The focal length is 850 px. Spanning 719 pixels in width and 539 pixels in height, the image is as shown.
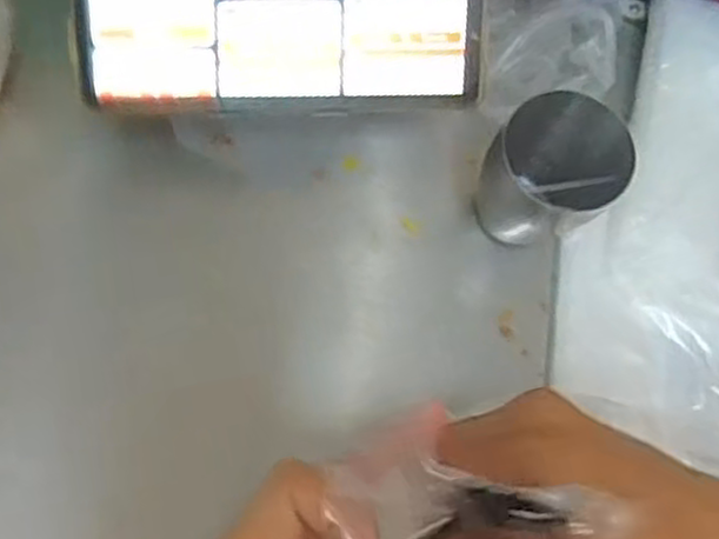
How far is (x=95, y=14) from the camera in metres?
0.495

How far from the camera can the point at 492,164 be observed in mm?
531

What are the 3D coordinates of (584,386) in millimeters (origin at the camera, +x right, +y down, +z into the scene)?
(138, 72, 563)

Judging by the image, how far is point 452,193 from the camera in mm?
592

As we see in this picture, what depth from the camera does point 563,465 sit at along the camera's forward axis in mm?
287

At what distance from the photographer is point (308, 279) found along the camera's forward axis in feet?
1.998

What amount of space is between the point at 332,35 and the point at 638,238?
0.785ft

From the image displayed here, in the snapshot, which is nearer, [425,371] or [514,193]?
[514,193]

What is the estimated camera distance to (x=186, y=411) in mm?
600

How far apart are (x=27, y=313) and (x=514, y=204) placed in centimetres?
33.3

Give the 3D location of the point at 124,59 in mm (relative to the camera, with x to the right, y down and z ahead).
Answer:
(-147, -130, 501)

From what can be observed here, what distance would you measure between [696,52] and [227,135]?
12.68 inches

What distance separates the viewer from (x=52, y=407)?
0.570 meters

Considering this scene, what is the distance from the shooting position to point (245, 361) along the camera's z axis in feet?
1.997

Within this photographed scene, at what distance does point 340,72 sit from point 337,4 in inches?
1.63

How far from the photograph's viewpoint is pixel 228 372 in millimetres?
607

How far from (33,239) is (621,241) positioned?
398 millimetres

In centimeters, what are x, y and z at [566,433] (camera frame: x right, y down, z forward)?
(6.7, 5.4, 29.8)

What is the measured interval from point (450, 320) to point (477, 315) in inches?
0.76

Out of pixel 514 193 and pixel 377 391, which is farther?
pixel 377 391

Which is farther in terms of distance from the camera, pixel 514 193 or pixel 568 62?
pixel 568 62
